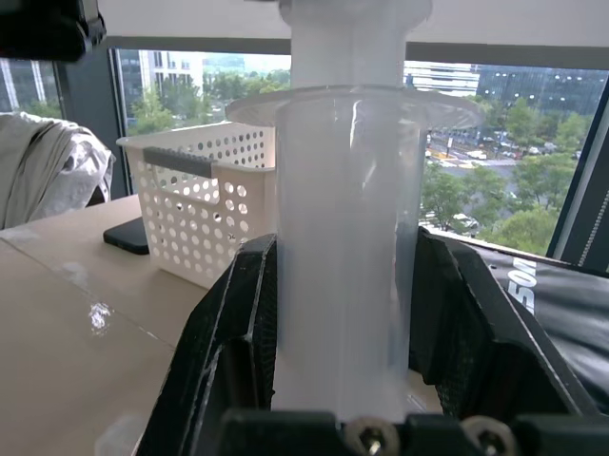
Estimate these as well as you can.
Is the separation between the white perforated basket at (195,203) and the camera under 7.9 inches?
No

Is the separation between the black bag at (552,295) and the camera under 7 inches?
No

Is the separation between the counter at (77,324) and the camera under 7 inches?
No

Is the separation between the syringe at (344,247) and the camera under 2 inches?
No

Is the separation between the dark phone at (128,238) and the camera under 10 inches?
No

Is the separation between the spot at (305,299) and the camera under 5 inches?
Yes

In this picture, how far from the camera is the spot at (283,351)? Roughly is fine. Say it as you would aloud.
Four inches

